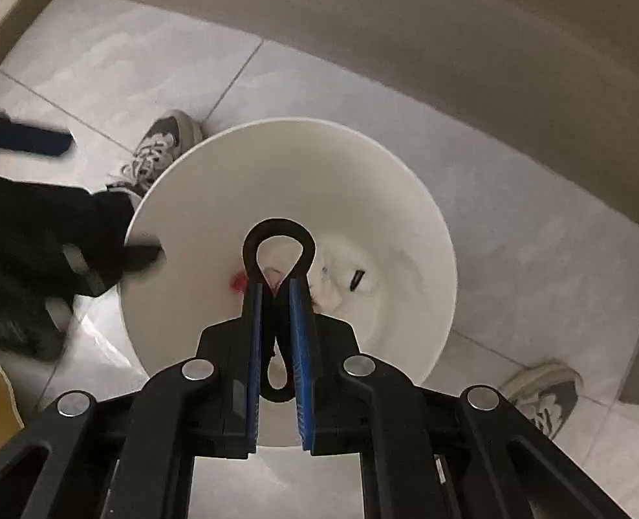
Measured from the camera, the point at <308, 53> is 579 millimeters away.
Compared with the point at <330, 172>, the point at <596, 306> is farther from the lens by 142 millimeters.
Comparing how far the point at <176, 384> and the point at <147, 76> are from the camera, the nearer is the point at <176, 384>.
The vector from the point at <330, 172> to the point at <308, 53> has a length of 347 millimeters.
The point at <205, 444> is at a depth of 69 millimeters.
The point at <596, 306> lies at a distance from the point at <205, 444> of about 597 millimeters.
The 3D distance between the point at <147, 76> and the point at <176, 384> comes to 691 millimeters.
